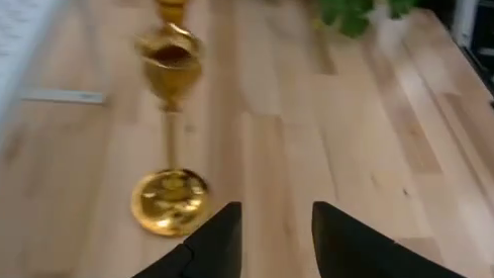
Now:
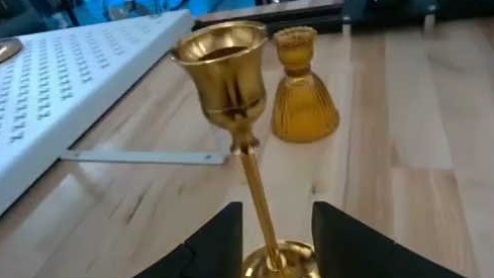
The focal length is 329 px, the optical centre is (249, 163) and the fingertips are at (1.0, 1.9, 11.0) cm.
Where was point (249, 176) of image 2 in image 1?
[169, 130]
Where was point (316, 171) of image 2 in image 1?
[187, 113]
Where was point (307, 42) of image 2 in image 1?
[182, 3]
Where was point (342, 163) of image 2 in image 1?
[207, 107]
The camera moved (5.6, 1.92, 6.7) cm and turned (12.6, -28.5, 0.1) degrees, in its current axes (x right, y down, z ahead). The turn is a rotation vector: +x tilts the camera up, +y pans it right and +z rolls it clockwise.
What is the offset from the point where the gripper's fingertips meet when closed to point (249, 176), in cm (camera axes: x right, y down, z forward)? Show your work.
Match in image 1: (169, 130)
Lens distortion: small
With the camera's turn undone = (169, 130) rotated by (-12.6, 28.5, -0.1) degrees = (337, 204)
Shift in x = 337 - 249 = 88 px
Pixels from centre = 337 - 249 = 88 px
Depth = (focal length * move right - pixels from centre * move ahead) / shift = (329 * 5.6 - 88 * 6.7) / 88 = (1842.4 - 589.6) / 88 = 1252.8 / 88 = 14.2 cm
Right of the camera = (x - centre x) * depth / focal length = (249 - 249) * 14.2 / 329 = 0.0 cm
Down from the camera = (y - centre y) * depth / focal length = (176 - 163) * 14.2 / 329 = 0.6 cm
Offset = (right, down, depth) - fingertips = (0.0, 0.6, 14.2) - (1.0, 1.9, 11.0) = (-1.0, -1.3, 3.2) cm
Is that point where the fingertips would close? no
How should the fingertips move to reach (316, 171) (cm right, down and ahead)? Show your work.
Match in image 1: (187, 113)
Lens distortion: small
With the camera's turn undone = (187, 113) rotated by (-12.6, 28.5, -0.1) degrees = (355, 187)
Shift in x = 355 - 316 = 39 px
Pixels from centre = 355 - 249 = 106 px
Depth = (focal length * move right - pixels from centre * move ahead) / shift = (329 * 5.6 - 106 * 6.7) / 39 = (1842.4 - 710.2) / 39 = 1132.2 / 39 = 29.0 cm
Right of the camera = (x - centre x) * depth / focal length = (316 - 249) * 29.0 / 329 = 5.9 cm
Down from the camera = (y - centre y) * depth / focal length = (171 - 163) * 29.0 / 329 = 0.7 cm
Offset = (right, down, depth) - fingertips = (5.9, 0.7, 29.0) - (1.0, 1.9, 11.0) = (4.9, -1.2, 18.0) cm
Is that point where the fingertips would close? no
